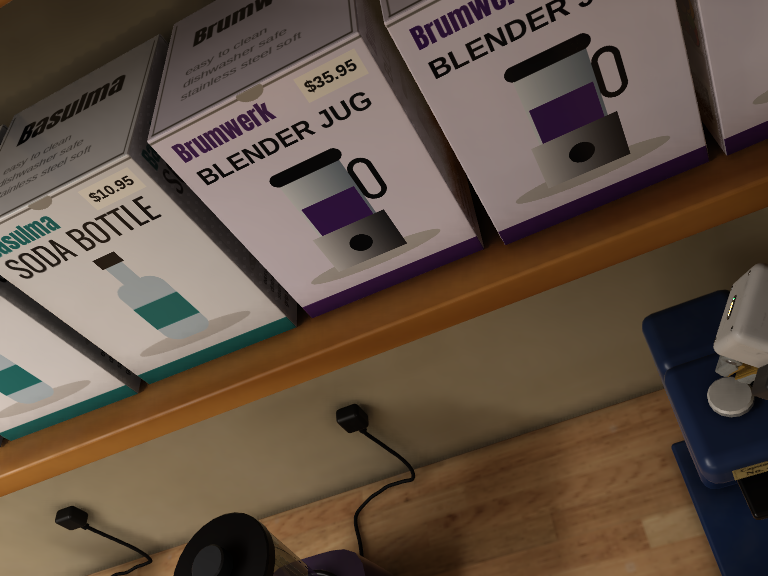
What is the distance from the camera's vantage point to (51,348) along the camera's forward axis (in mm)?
585

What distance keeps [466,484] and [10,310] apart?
0.765 m

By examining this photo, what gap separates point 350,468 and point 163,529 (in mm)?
368

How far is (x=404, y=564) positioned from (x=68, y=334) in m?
0.697

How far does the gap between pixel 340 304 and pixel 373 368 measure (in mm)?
415

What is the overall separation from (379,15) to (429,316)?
21.5 centimetres

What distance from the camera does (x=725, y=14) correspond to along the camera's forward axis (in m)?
0.421

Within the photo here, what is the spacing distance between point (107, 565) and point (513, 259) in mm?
1160

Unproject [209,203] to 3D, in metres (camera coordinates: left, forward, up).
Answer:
(0.118, 0.497, 0.057)

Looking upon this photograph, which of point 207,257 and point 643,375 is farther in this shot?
point 643,375

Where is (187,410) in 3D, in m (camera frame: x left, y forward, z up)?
(0.162, 0.607, -0.101)

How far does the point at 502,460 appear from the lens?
1.127m

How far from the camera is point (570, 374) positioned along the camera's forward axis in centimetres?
103.5

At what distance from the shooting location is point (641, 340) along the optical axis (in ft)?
3.249

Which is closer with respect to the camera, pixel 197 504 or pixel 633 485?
pixel 633 485

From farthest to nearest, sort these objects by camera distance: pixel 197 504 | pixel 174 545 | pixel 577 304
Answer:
pixel 174 545
pixel 197 504
pixel 577 304

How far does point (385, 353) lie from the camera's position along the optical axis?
96.4 cm

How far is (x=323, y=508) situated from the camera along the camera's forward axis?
1.226m

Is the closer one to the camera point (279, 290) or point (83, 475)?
point (279, 290)

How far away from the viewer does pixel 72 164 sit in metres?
0.488

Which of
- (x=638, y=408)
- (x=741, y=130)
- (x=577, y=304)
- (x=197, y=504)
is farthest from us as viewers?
(x=197, y=504)

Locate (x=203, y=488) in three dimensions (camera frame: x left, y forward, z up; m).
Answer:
(0.291, 1.184, -0.323)

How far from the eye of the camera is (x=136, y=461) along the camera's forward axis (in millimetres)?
1107
